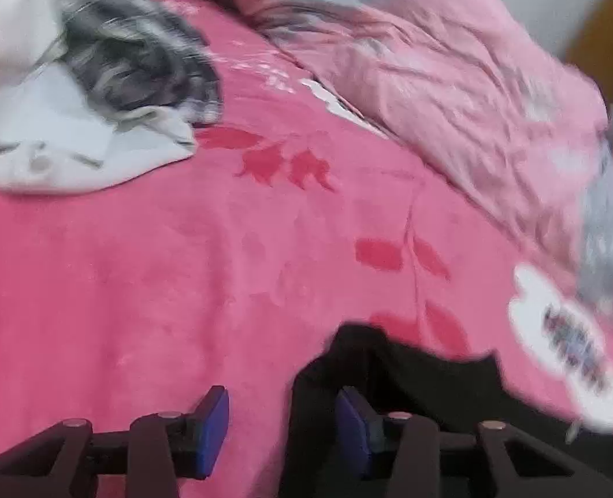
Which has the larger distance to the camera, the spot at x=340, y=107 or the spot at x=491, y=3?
the spot at x=491, y=3
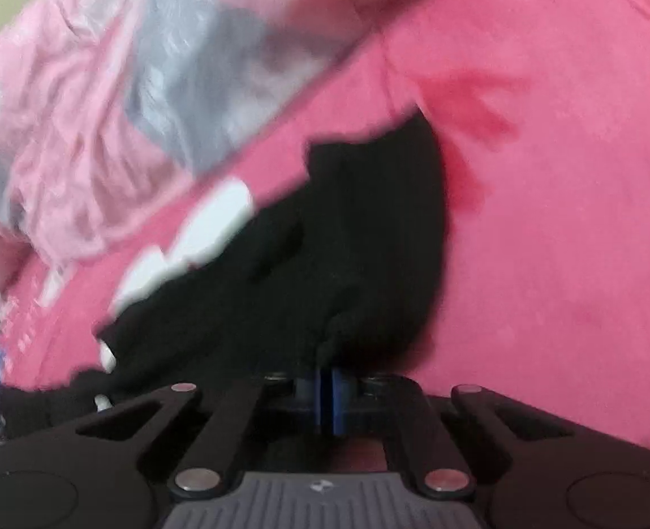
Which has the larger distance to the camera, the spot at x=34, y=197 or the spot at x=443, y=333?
the spot at x=34, y=197
